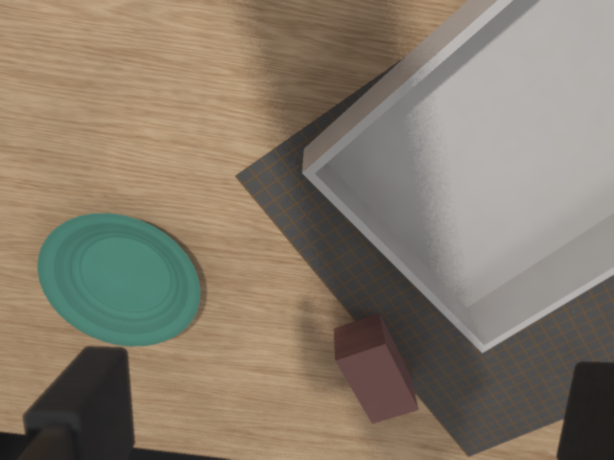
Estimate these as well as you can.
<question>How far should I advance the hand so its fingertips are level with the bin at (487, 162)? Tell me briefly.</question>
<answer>Still 0.290m.</answer>
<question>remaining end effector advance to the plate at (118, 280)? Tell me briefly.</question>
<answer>Around 0.321m forward.</answer>
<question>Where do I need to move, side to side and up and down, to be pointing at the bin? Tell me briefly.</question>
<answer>0.135m to the right and 0.013m up in the gripper frame.</answer>
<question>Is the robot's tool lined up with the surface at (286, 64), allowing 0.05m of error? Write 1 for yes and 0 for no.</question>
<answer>0</answer>
